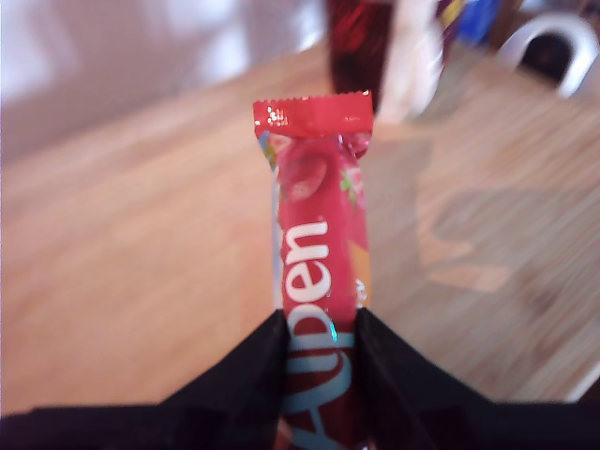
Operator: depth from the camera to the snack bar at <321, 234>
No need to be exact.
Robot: About 13 cm.
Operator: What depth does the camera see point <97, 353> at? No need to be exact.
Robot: About 19 cm.
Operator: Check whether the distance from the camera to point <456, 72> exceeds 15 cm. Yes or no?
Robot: Yes.
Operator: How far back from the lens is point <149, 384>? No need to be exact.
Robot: About 18 cm.
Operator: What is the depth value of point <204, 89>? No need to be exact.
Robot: About 31 cm.
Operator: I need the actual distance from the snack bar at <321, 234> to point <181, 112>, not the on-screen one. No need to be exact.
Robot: About 21 cm.
